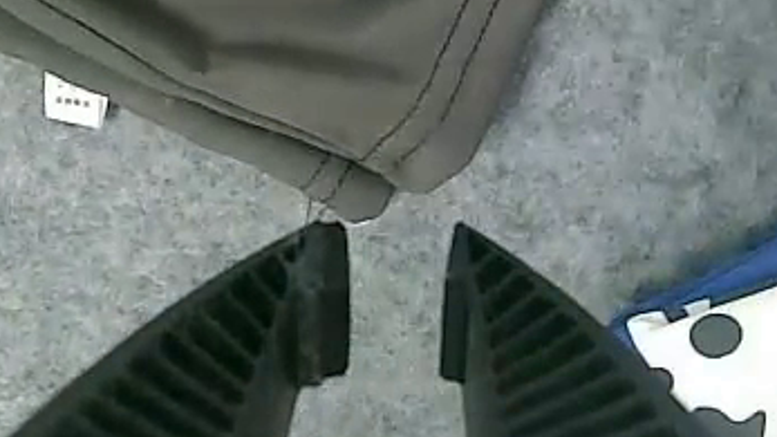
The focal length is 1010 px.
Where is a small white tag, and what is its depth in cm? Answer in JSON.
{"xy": [75, 101], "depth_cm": 25.0}
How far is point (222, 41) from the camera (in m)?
0.249
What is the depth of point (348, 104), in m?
0.254
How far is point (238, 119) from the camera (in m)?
0.254
